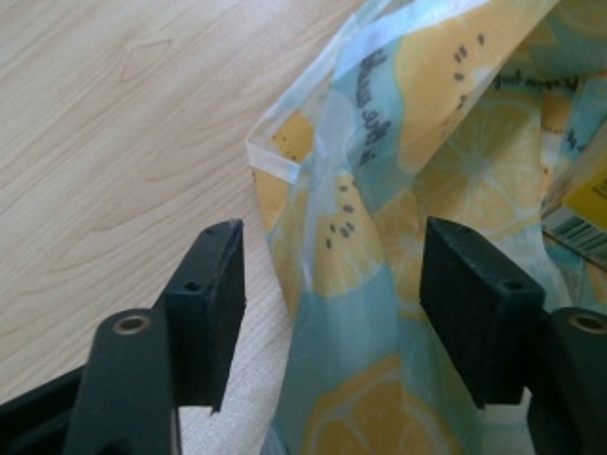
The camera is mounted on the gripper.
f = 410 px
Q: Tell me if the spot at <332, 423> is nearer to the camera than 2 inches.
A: No.
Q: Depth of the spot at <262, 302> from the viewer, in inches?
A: 6.0 inches.
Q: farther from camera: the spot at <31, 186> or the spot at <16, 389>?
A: The spot at <31, 186>.
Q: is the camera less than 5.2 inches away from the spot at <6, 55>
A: No.
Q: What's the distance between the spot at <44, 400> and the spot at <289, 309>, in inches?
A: 3.7 inches.
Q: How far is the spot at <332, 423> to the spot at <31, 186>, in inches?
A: 6.7 inches.
